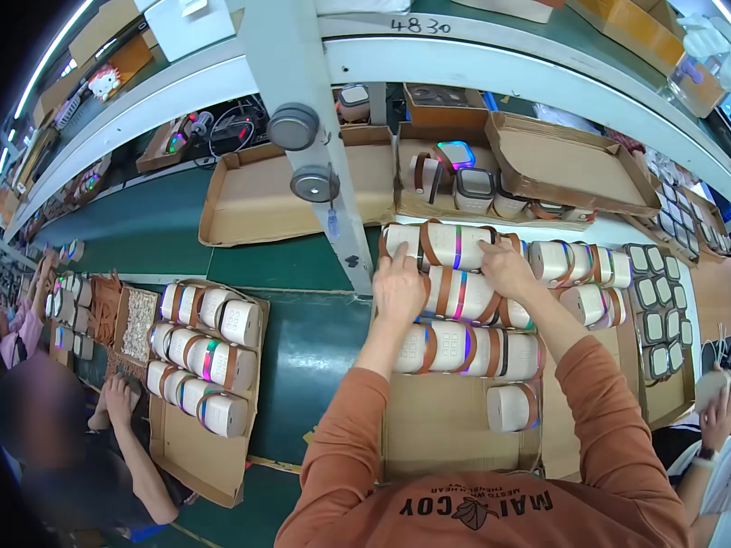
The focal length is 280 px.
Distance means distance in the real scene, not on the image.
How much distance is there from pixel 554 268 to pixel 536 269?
7.9cm

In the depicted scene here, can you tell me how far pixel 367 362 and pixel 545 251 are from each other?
54.6 cm

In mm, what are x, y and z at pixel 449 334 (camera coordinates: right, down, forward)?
(139, 101, 445)

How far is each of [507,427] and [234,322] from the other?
545mm

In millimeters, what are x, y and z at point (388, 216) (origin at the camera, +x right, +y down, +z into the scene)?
(47, -122, 588)

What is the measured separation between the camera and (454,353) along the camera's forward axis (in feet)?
1.419

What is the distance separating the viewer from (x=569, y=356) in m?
0.274

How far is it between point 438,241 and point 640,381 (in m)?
0.609

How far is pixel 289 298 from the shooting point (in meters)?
0.607

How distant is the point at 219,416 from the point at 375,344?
367 millimetres

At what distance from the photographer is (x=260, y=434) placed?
0.527 meters

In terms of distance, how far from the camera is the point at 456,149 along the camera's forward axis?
1.978ft

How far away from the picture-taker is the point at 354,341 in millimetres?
570

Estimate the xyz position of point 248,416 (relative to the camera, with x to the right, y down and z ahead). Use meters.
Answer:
(-0.272, 0.309, 0.529)

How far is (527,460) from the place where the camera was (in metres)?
0.387

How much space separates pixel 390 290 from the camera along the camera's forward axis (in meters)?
0.420

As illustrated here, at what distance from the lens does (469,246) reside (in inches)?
19.52

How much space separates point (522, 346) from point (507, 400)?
0.329 feet
